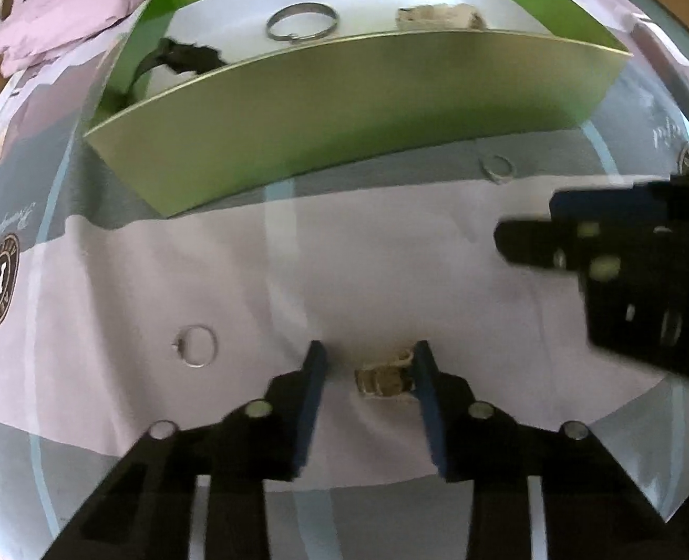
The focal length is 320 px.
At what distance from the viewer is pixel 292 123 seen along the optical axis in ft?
0.390

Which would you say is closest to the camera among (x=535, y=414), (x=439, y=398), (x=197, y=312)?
(x=439, y=398)

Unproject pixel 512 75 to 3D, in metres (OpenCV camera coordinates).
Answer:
(0.075, -0.093, 0.111)

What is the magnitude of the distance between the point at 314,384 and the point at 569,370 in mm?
114

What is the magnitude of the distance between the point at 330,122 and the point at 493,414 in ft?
0.401

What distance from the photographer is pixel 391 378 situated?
0.114 m

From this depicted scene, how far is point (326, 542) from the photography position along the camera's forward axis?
10.2cm

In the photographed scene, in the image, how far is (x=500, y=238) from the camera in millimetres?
117

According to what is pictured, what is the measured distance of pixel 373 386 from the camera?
0.116 metres

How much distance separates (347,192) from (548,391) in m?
0.132

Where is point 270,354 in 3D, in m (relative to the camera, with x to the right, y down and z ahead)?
(-0.031, 0.031, 0.129)

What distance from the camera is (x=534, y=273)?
0.132 metres

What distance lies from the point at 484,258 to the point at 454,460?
0.098 metres

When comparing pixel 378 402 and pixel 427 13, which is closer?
pixel 378 402

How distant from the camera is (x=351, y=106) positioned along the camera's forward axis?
11.8cm

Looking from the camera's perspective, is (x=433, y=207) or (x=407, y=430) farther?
(x=433, y=207)

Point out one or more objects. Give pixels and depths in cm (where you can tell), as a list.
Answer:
- thin silver ring (198, 346)
- green box (356, 107): 11.9 cm

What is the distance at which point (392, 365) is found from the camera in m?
0.118
